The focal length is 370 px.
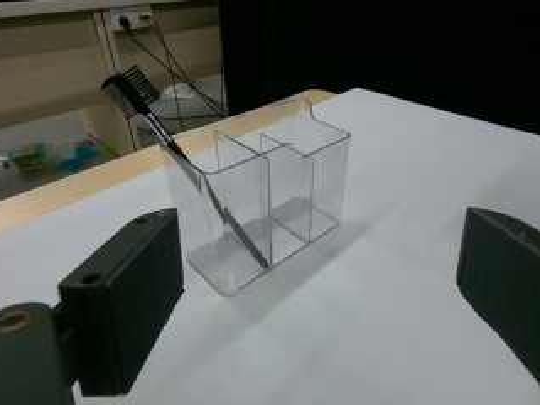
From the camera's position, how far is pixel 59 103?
156.4cm

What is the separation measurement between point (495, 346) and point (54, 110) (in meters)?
1.756

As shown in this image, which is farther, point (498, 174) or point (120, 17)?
point (120, 17)

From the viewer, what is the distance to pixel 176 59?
178.0cm

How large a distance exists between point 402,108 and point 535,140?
7.34 inches

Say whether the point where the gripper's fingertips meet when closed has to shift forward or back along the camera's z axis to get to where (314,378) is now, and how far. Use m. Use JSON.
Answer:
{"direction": "forward", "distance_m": 0.098}

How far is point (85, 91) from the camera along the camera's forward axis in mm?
1601

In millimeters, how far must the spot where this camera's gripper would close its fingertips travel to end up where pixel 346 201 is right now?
253

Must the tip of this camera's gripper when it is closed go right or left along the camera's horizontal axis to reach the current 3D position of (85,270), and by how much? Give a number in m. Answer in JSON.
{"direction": "left", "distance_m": 0.050}

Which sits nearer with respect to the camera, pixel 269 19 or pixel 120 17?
pixel 269 19

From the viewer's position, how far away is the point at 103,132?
1996 mm

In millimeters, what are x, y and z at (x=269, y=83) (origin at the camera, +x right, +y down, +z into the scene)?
(-1, -482, 1486)

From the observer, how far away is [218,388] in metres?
0.208

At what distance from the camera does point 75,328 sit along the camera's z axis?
0.217 feet

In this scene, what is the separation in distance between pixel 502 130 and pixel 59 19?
1.568 meters

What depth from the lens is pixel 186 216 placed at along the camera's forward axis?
254 millimetres

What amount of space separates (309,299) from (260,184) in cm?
9.1

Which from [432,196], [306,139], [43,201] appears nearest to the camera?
[306,139]

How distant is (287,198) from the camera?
0.258m

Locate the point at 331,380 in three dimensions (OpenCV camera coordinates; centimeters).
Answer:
(3.6, 10.3, 20.9)

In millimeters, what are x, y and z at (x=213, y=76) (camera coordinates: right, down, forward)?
(-302, -679, 1999)

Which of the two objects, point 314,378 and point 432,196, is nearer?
point 314,378

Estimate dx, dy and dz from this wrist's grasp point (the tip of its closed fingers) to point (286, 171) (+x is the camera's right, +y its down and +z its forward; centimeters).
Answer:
(-0.5, -2.8, 13.1)

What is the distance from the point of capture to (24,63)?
1422mm

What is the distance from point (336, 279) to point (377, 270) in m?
0.034

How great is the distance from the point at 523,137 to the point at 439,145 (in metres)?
0.125

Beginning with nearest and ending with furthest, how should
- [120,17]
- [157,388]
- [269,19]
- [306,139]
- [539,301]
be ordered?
[539,301]
[157,388]
[306,139]
[269,19]
[120,17]
